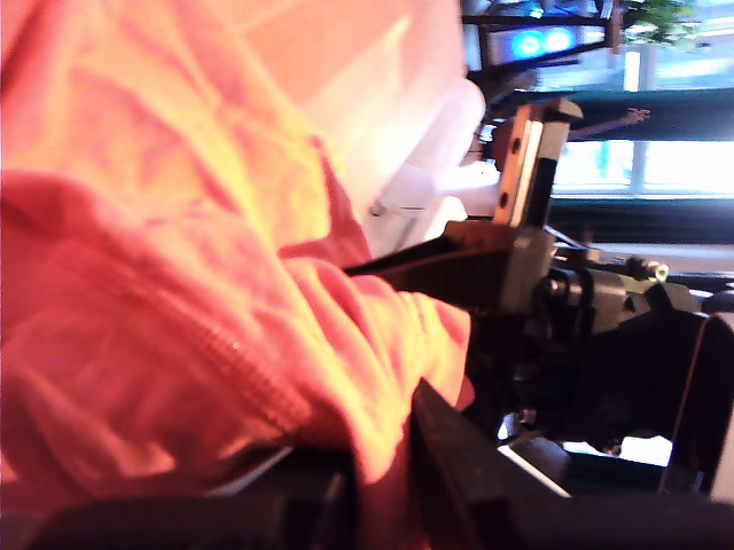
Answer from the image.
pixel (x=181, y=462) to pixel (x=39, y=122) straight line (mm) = 118
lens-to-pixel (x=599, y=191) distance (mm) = 3488
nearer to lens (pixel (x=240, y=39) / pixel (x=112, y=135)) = pixel (x=112, y=135)
